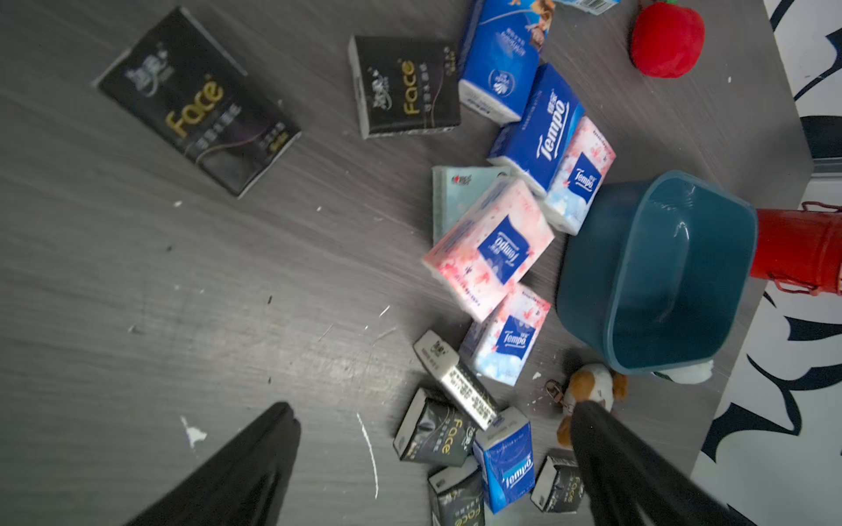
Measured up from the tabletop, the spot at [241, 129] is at 2 centimeters.
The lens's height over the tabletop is 19 centimeters.
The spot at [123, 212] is 0 centimeters above the tabletop.
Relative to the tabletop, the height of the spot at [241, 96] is 2 centimeters.
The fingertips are 12 centimeters off the tabletop.
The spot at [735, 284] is 6 centimeters above the tabletop.
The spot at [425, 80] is 2 centimeters above the tabletop.
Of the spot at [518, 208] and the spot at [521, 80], the spot at [518, 208] is higher.
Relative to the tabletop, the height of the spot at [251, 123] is 2 centimeters.
